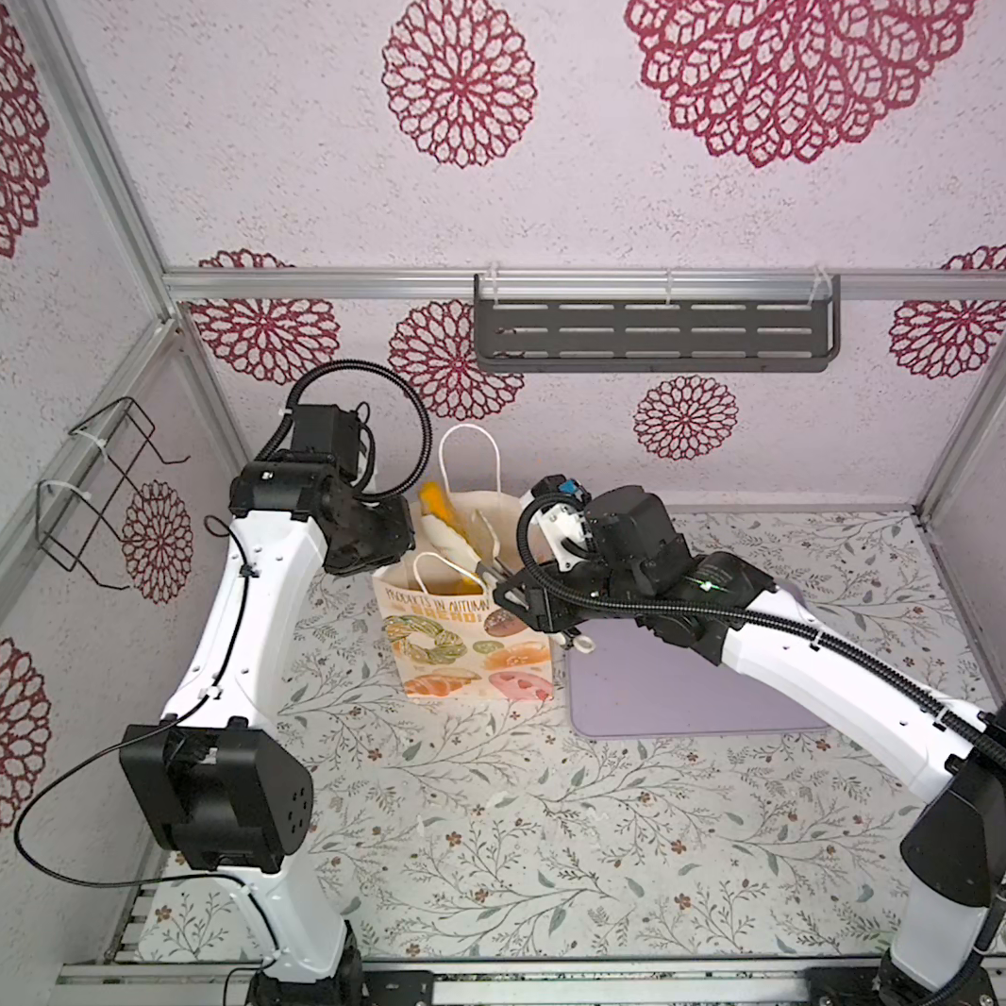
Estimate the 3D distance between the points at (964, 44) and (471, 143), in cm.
55.2
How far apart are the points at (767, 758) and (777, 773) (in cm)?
2.3
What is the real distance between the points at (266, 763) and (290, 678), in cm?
60.4
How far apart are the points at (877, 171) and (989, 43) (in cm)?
14.9
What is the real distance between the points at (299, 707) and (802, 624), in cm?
74.3
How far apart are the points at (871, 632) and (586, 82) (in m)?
0.835
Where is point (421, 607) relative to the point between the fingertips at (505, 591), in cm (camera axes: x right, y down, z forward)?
-10.1, 2.0, 5.2
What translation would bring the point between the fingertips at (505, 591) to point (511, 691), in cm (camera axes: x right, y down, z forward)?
-1.3, 14.6, 23.6
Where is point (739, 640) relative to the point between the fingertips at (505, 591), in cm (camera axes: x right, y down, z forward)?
19.8, 3.3, -22.2
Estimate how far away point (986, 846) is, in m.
0.448
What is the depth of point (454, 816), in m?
0.899
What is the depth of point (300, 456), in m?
0.635
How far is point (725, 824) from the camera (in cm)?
89.3
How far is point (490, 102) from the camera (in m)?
0.797
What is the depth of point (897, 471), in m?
1.239
